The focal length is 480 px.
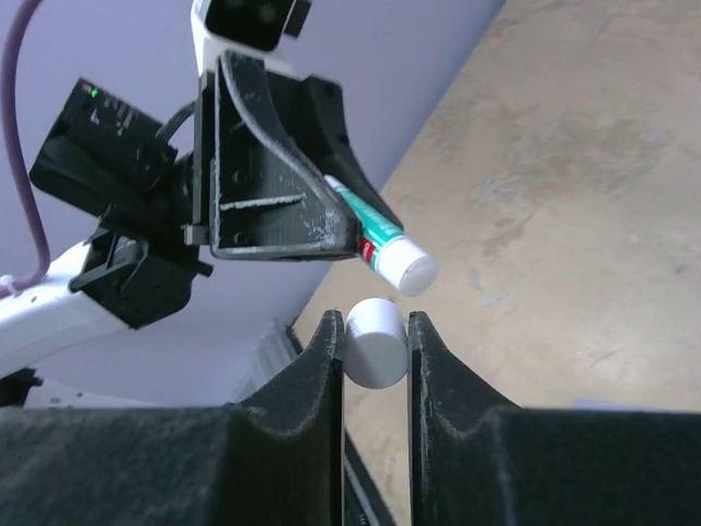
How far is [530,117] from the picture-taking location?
0.58m

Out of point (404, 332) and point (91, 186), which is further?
point (91, 186)

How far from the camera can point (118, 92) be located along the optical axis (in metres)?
0.64

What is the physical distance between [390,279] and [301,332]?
2.145 ft

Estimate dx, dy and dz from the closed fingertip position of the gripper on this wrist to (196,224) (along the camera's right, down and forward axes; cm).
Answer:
(-8.4, -4.7, 9.3)

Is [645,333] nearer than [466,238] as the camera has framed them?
Yes

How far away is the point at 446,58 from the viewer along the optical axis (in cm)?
77.9

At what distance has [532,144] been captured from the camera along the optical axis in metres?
0.56

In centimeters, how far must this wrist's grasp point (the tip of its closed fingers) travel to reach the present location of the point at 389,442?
45.0

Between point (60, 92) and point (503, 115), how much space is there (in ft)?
1.85

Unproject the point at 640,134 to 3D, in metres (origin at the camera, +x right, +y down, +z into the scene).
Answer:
(0.290, -0.129, 0.455)

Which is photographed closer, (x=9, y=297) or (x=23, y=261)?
(x=9, y=297)

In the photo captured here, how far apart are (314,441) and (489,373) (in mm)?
440

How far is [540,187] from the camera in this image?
527 millimetres

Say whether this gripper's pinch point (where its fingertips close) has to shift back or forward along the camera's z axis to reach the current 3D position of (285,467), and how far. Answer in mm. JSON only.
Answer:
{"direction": "back", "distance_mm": 90}

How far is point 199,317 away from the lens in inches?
32.56

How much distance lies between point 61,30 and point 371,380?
2.139 ft

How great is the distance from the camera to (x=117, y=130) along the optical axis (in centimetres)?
28.1

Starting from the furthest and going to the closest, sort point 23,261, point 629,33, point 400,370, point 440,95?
point 440,95
point 23,261
point 629,33
point 400,370

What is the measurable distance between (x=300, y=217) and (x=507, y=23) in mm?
653

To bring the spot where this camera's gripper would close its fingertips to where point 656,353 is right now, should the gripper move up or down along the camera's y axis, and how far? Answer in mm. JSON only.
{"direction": "down", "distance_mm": 45}

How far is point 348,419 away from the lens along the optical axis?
62.8 centimetres

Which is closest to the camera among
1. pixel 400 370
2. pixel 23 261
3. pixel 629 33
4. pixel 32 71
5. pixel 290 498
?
pixel 290 498

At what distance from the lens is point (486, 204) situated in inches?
23.05

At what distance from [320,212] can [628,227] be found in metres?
0.36

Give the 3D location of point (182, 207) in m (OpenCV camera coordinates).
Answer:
(-0.103, -0.034, 0.301)

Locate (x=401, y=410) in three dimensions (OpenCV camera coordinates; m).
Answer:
(0.061, 0.176, 0.562)
